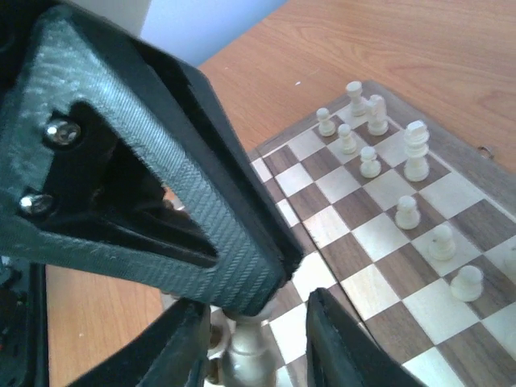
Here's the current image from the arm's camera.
the smooth round cream pawn seen at (466,286) real width: 2 cm.
the smooth round cream pawn seen at (466,286) camera distance: 18 cm.
